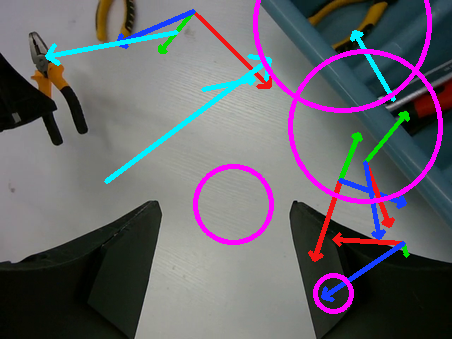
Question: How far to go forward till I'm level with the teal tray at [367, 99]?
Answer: Around 10.2 cm to go.

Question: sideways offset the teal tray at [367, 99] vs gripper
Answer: Probably 11.2 cm to the right.

